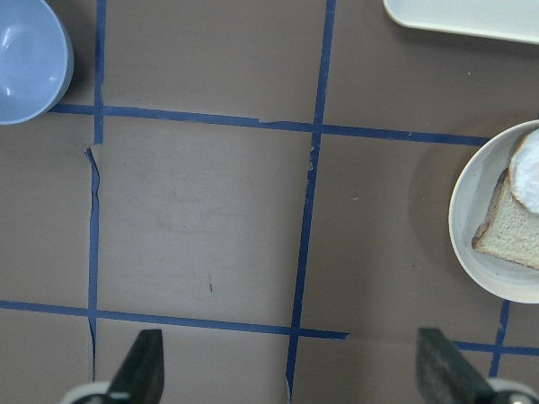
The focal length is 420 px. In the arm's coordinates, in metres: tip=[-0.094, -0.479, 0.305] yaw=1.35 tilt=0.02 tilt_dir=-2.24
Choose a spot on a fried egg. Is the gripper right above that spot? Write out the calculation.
Fried egg: at (524, 166)
Spot straight below the gripper: (271, 212)
Gap right in the picture ≈ 0.262 m
Gap up in the picture ≈ 0.048 m
Picture right, in the arm's axes = (cos(yaw), sin(yaw)) = (cos(1.35), sin(1.35)) = (0.219, 0.976)
Picture up, in the arm's axes = (-sin(yaw), cos(yaw)) = (-0.976, 0.219)
Move = gap right · picture right + gap up · picture up = 0.262 · (0.219, 0.976) + 0.048 · (-0.976, 0.219) = (0.011, 0.266) m
Goal = tip + move = (-0.094, -0.479) + (0.011, 0.266) = (-0.083, -0.213) m
Distance to move = √(0.011² + 0.266²) = 0.266 m
Lined up (within 0.02 m)? 0.266 ≥ 0.02, so no
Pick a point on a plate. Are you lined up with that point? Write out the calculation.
Plate: at (514, 282)
Spot straight below the gripper: (271, 212)
Gap right in the picture ≈ 0.272 m
Gap up in the picture ≈ -0.083 m
Picture right, in the arm's axes = (cos(yaw), sin(yaw)) = (cos(1.35), sin(1.35)) = (0.219, 0.976)
Picture up, in the arm's axes = (-sin(yaw), cos(yaw)) = (-0.976, 0.219)
Move = gap right · picture right + gap up · picture up = 0.272 · (0.219, 0.976) + (-0.083) · (-0.976, 0.219) = (0.141, 0.247) m
Goal = tip + move = (-0.094, -0.479) + (0.141, 0.247) = (0.047, -0.232) m
Distance to move = √(0.141² + 0.247²) = 0.284 m
Lined up (within 0.02 m)? 0.284 ≥ 0.02, so no
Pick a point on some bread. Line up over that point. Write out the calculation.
Bread: at (508, 235)
Spot straight below the gripper: (271, 212)
Gap right in the picture ≈ 0.254 m
Gap up in the picture ≈ -0.026 m
Picture right, in the arm's axes = (cos(yaw), sin(yaw)) = (cos(1.35), sin(1.35)) = (0.219, 0.976)
Picture up, in the arm's axes = (-sin(yaw), cos(yaw)) = (-0.976, 0.219)
Move = gap right · picture right + gap up · picture up = 0.254 · (0.219, 0.976) + (-0.026) · (-0.976, 0.219) = (0.081, 0.242) m
Goal = tip + move = (-0.094, -0.479) + (0.081, 0.242) = (-0.013, -0.237) m
Distance to move = √(0.081² + 0.242²) = 0.255 m
Already lined up (within 0.02 m)? 0.255 ≥ 0.02, so no
